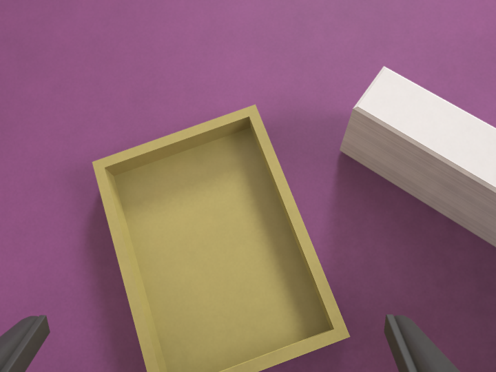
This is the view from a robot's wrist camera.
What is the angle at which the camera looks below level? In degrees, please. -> 72 degrees
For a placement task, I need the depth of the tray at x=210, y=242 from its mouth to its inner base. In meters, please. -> 0.008 m
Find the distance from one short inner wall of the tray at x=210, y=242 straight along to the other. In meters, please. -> 0.066 m
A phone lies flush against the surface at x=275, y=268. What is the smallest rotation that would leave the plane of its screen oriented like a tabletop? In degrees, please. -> 0 degrees
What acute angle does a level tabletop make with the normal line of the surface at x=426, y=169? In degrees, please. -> 0 degrees
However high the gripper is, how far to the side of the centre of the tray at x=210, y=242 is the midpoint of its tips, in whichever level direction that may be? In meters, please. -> 0.023 m
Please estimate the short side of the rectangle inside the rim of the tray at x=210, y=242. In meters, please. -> 0.047 m
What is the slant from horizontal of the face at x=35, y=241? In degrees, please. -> 0 degrees
